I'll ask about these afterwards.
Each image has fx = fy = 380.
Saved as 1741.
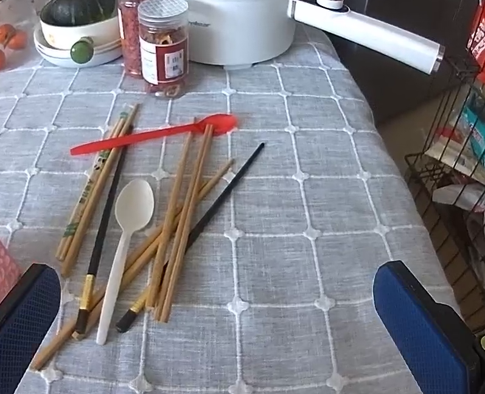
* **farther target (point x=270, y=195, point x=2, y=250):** Point x=270, y=195.
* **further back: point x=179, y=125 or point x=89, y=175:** Point x=179, y=125.
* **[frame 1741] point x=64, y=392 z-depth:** 0.23 m.
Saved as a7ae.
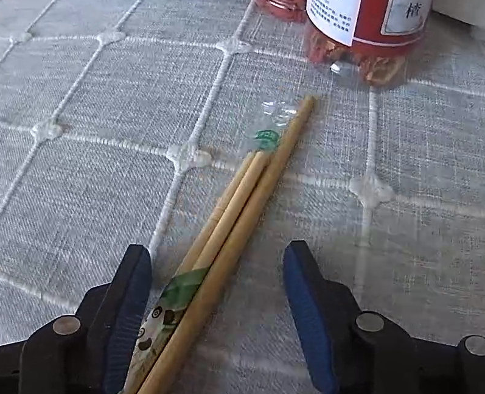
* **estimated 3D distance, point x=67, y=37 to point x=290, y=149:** 0.15 m.
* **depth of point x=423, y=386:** 0.07 m.
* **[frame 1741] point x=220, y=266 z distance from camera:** 0.31 m.
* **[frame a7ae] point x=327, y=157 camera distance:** 0.14 m.
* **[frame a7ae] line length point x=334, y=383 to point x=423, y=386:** 0.02 m.
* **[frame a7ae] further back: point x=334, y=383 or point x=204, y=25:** Point x=204, y=25.
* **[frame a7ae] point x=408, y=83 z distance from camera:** 0.16 m.
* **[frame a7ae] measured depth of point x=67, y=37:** 0.19 m.
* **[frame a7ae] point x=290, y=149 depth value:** 0.15 m.
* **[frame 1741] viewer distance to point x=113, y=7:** 0.47 m.
